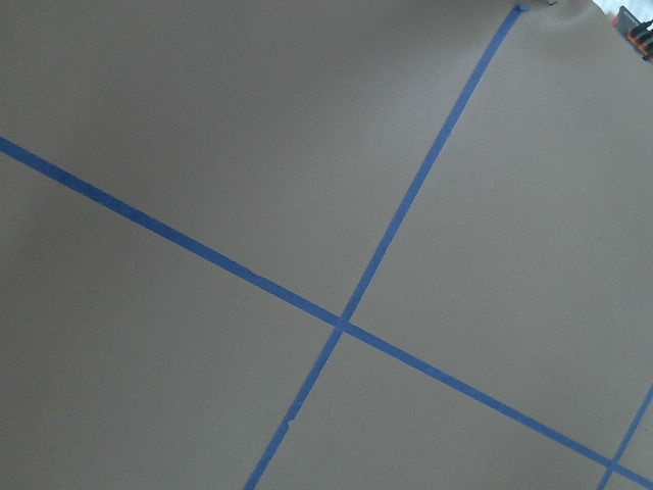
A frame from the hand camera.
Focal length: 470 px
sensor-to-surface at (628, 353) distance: 54.8 centimeters.
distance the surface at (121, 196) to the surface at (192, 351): 14.2 centimeters.
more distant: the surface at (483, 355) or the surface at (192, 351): The surface at (483, 355).
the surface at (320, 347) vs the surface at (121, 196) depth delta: 6.1 centimeters.
